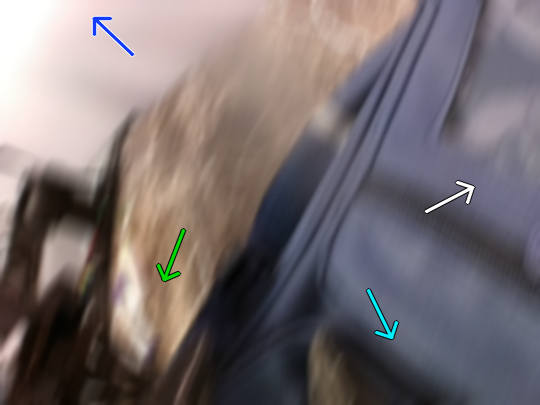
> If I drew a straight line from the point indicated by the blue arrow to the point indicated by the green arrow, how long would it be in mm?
417
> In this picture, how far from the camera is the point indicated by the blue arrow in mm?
346
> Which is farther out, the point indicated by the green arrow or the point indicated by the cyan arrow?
point indicated by the green arrow
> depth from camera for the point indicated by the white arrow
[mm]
72
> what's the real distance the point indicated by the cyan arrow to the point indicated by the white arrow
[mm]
52
